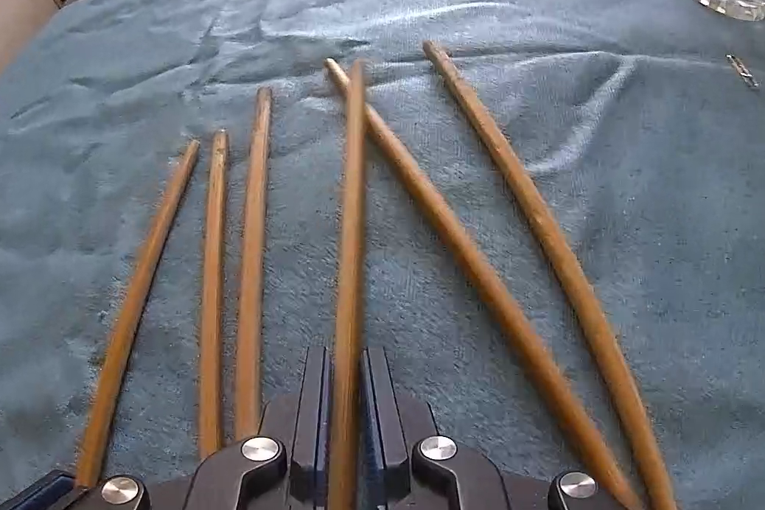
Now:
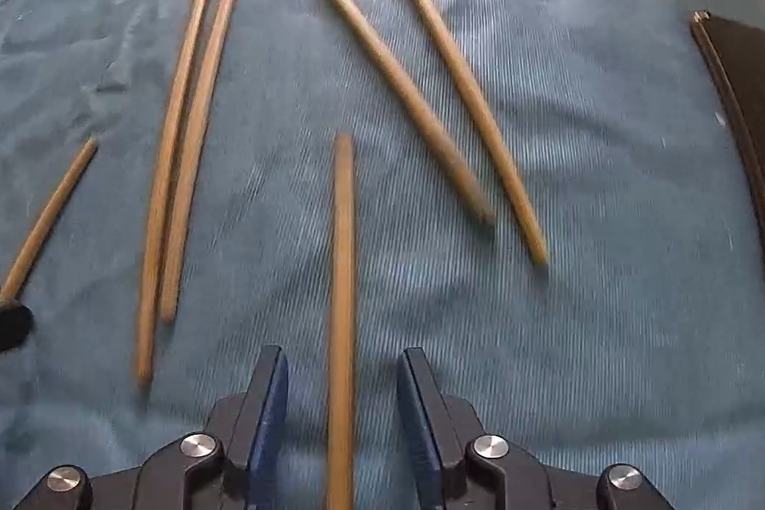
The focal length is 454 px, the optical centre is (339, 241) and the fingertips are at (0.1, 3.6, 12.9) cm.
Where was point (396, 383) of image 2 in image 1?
out of view
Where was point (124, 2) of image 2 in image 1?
[113, 193]
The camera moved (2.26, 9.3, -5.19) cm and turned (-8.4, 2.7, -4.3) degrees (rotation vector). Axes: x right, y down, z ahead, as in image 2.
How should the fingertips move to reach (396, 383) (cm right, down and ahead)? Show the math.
Match in image 1: out of view, so can't triangulate
Estimated depth ≈ 12.4 cm
Right of the camera = (x - centre x) × depth / focal length = (396 - 339) × 12.4 / 454 = 1.6 cm
Down from the camera = (y - centre y) × depth / focal length = (383 - 241) × 12.4 / 454 = 3.9 cm
Offset = (right, down, depth) - fingertips = (1.6, 3.9, 12.4) - (0.1, 3.6, 12.9) = (1.5, 0.3, -0.5) cm
Would the fingertips close on that exact spot? yes
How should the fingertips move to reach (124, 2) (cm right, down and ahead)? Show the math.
Match in image 1: (113, 193)
Lens distortion: too large to triangulate
Estimated depth ≈ 23.7 cm
Right of the camera ≈ -13.7 cm
Down from the camera ≈ -15.3 cm
Offset = (right, down, depth) - fingertips = (-13.7, -15.3, 23.7) - (0.1, 3.6, 12.9) = (-13.8, -18.9, 10.8) cm
Would the fingertips close on that exact spot? no
